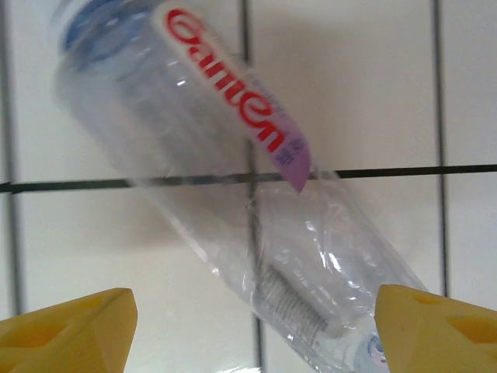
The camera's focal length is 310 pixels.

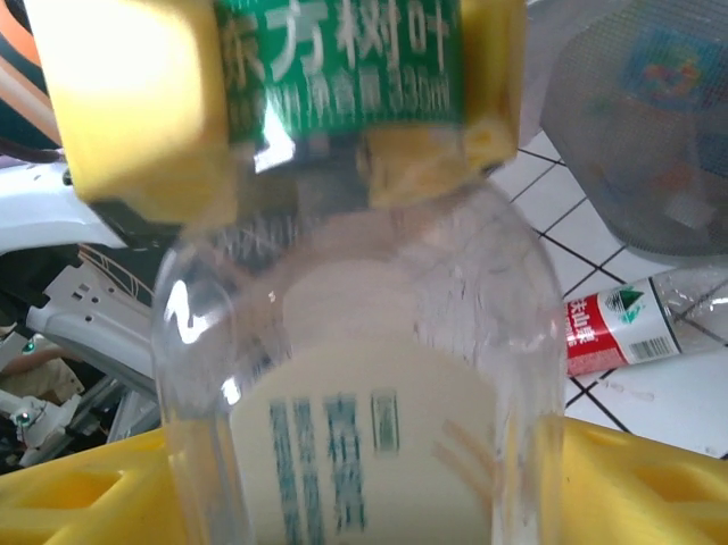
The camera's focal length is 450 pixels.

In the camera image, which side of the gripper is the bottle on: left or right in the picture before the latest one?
left
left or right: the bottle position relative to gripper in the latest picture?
right
